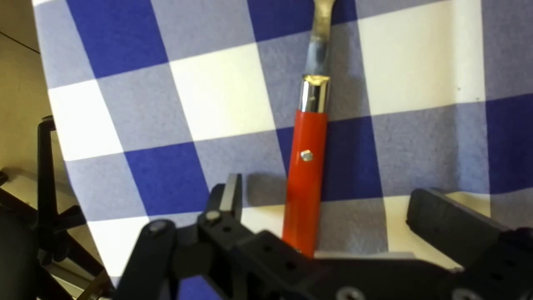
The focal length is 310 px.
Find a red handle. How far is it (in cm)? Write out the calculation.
Pixel: (304, 182)
Edge pixels: (287, 182), (321, 185)
Span in pixels = sqrt((321 - 287)^2 + (185 - 182)^2) = 34 px
Real span ≈ 1.6 cm
Distance = focal length * real span / span in pixels = 310 * 1.6 / 34 = 14.6 cm
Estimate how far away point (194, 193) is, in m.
0.174
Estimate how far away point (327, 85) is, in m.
0.135
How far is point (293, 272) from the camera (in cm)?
8.2
